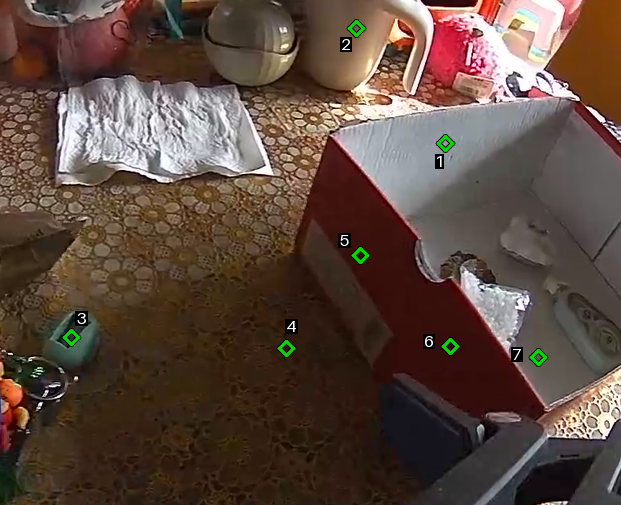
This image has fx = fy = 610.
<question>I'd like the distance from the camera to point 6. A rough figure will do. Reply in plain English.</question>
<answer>From the lens, point 6 is about 318 mm away.</answer>
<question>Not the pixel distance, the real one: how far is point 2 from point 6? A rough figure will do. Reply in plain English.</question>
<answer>The actual distance between point 2 and point 6 is close to 351 mm.</answer>
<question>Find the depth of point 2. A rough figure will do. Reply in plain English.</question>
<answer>The estimated depth of point 2 from the camera is 552 mm.</answer>
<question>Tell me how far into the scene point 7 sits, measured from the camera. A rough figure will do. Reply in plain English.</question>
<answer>Point 7 appears at a camera distance of 434 mm.</answer>
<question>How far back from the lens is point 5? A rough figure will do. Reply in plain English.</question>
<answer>In this image, the depth of point 5 is roughly 372 mm.</answer>
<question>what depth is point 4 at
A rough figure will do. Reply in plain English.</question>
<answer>Seen from the camera, point 4 lies at a depth of 390 mm.</answer>
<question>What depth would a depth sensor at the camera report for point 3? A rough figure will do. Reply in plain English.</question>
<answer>The camera is separated from point 3 by 336 mm.</answer>
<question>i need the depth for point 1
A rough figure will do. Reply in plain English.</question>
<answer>From the viewpoint of this photo, point 1 is 449 mm away.</answer>
